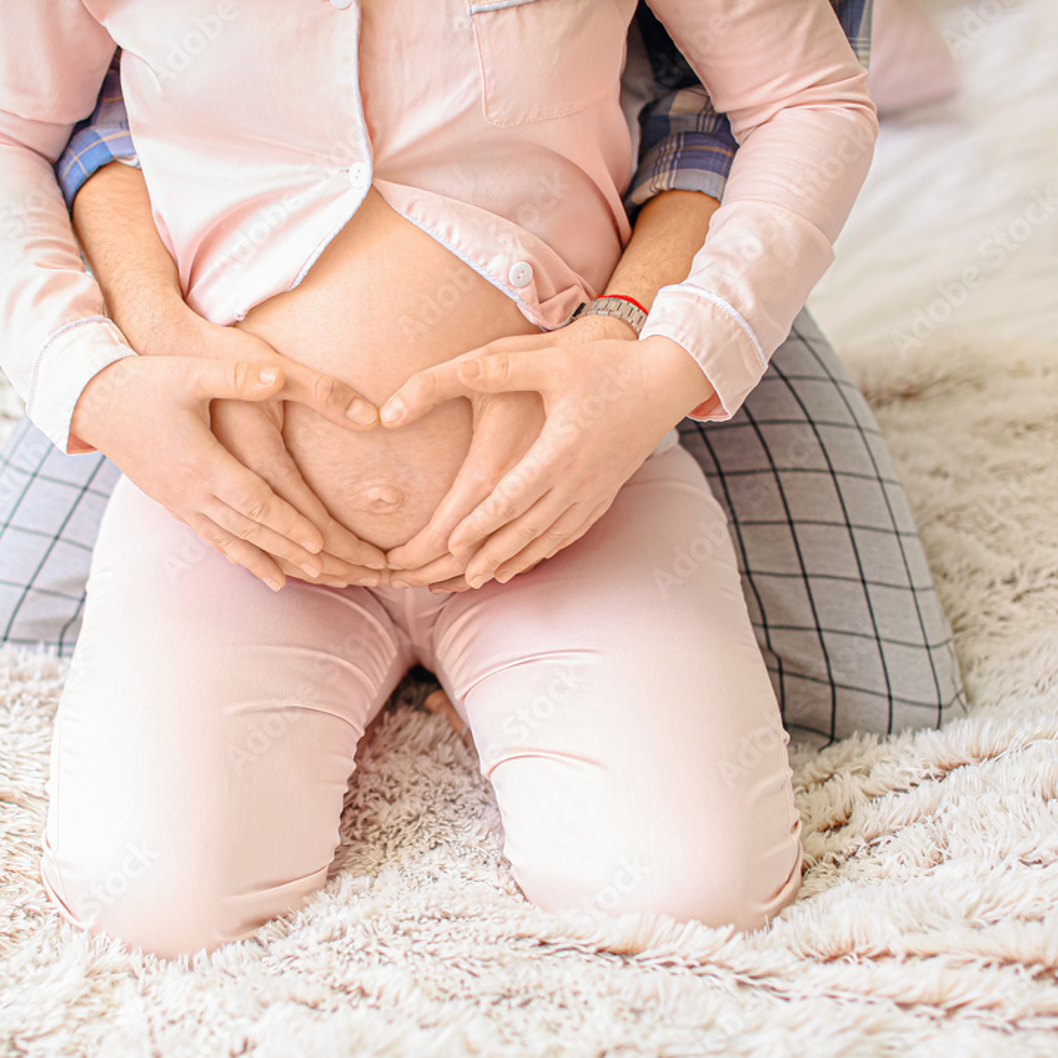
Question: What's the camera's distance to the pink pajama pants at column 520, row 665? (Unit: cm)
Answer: About 68.8 cm

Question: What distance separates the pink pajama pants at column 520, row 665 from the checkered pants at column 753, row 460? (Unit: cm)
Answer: About 22.9 cm

